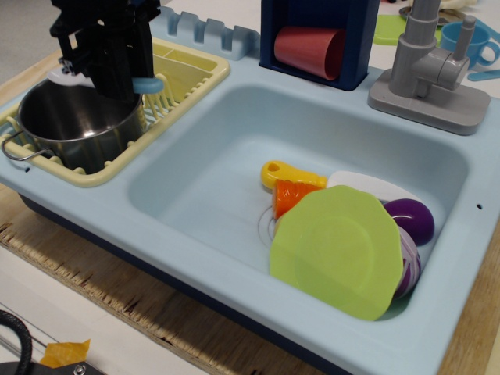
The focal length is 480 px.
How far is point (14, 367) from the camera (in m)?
0.254
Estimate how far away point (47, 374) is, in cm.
25.1
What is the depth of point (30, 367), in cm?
25.4
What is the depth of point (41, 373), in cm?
25.2
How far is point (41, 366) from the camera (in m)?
0.254
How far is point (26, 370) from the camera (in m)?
0.253
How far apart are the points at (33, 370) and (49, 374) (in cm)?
0.9
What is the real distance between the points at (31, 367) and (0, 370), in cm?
1.6
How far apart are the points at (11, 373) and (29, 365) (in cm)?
0.9
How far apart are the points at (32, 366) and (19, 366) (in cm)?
0.7
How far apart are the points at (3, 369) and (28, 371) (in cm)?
1.4
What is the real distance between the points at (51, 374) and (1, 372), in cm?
2.7
